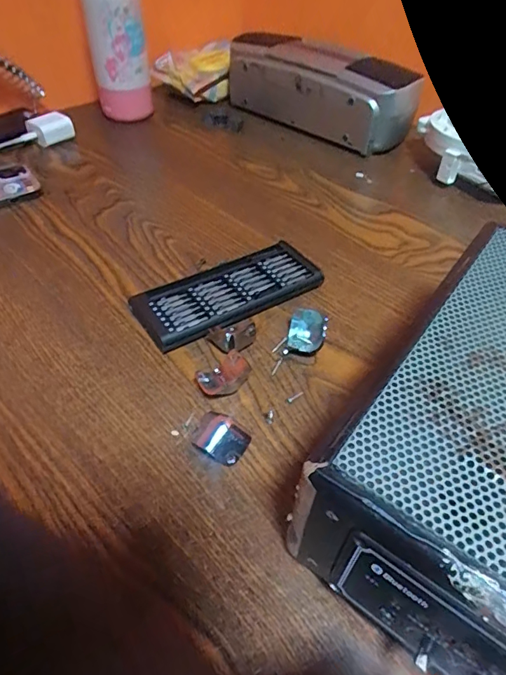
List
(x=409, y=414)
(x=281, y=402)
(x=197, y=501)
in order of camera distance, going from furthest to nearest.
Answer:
(x=281, y=402) > (x=197, y=501) > (x=409, y=414)

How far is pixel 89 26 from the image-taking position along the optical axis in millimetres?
457

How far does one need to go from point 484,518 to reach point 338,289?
0.835 ft

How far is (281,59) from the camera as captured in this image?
0.549 m

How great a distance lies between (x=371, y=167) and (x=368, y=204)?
0.081 m

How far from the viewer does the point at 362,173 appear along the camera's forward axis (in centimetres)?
52.6

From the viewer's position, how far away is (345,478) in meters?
0.179

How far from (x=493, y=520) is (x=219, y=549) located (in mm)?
143

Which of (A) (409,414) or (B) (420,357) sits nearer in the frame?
(A) (409,414)

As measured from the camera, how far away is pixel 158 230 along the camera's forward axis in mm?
440

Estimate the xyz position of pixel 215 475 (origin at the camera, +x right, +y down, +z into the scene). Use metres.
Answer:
(-0.023, 0.084, 0.281)

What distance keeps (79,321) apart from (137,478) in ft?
0.492

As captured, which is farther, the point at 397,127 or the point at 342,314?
the point at 397,127

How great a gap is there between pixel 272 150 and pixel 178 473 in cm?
42.1

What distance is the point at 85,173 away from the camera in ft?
1.651

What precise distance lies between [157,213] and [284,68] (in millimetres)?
254

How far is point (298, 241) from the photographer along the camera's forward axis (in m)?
0.431

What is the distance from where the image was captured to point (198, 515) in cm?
26.4

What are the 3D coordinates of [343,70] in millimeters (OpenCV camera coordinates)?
(102, -300, 518)

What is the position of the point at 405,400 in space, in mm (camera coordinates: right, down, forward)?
(68, 28, 205)

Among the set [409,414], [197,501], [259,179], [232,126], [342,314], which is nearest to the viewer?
[409,414]

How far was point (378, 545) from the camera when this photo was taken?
7.05 inches
